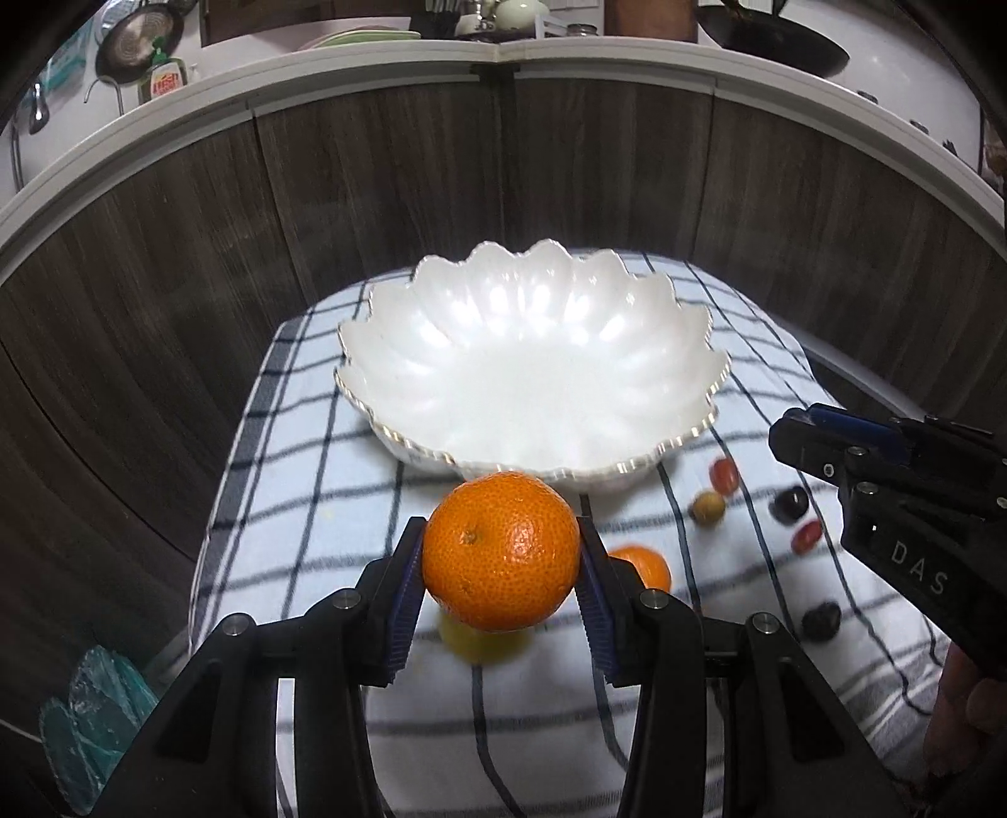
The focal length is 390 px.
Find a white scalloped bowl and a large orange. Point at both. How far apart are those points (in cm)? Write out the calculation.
White scalloped bowl: pixel (564, 370), depth ≈ 31.9 cm
Large orange: pixel (501, 543), depth ≈ 9.2 cm
Gap across the image ≈ 9.5 cm
Depth gap = 31.9 - 9.2 = 22.7 cm
Total distance = √(gap across the image² + depth gap²) = √(9.5² + 22.7²) = 24.6 cm
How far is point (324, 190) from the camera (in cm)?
41.0
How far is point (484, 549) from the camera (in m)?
0.092
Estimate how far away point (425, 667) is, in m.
0.173
